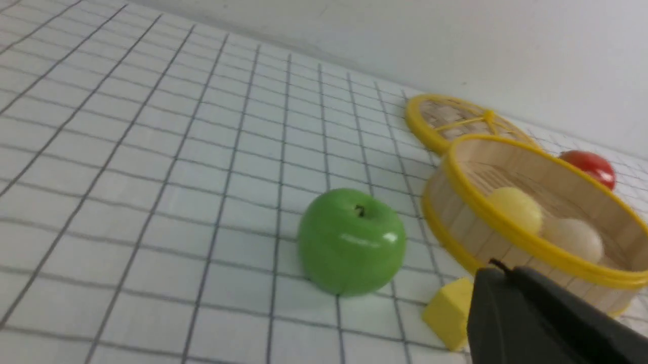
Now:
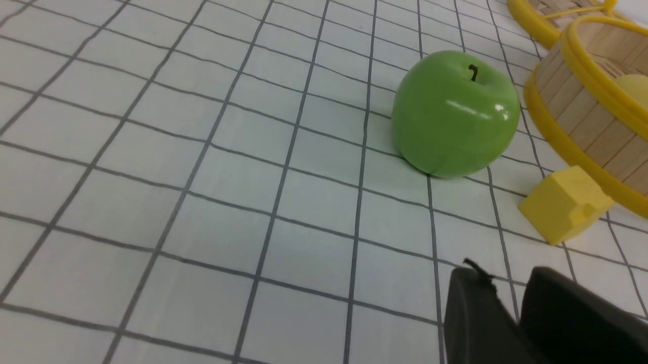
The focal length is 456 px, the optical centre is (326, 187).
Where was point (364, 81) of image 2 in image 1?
[274, 207]
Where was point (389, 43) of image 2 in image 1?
[297, 167]
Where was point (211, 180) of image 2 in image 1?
[122, 327]
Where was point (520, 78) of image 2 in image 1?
[417, 189]
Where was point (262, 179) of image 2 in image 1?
[173, 320]
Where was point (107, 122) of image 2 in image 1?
[17, 280]
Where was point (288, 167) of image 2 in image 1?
[200, 304]
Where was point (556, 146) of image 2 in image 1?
[451, 251]
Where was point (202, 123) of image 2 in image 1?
[113, 270]
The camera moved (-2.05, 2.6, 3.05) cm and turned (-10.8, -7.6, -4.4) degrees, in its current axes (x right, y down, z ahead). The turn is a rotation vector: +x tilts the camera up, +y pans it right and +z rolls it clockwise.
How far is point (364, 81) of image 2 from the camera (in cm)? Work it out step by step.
Same point in image 1: (274, 207)
Lens distortion: small
With the camera's turn undone = (274, 207) rotated by (10.8, 7.6, 4.4) degrees = (337, 119)
Disparity in y = 119 - 81 = 38 px
Pixels from centre = 119 - 187 = -68 px
Depth = (focal length * move down - pixels from centre * move ahead) / disparity = (456 * 2.6 - (-68) * 3.05) / 38 = (1185.6 - (-207.4)) / 38 = 1393 / 38 = 36.7 cm
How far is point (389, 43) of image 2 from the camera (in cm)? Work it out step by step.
Same point in image 1: (297, 167)
Lens distortion: small
With the camera's turn undone = (297, 167) rotated by (10.8, 7.6, 4.4) degrees = (363, 79)
Disparity in y = 79 - 43 = 36 px
Pixels from centre = 79 - 187 = -108 px
Depth = (focal length * move down - pixels from centre * move ahead) / disparity = (456 * 2.6 - (-108) * 3.05) / 36 = (1185.6 - (-329.4)) / 36 = 1515 / 36 = 42.1 cm
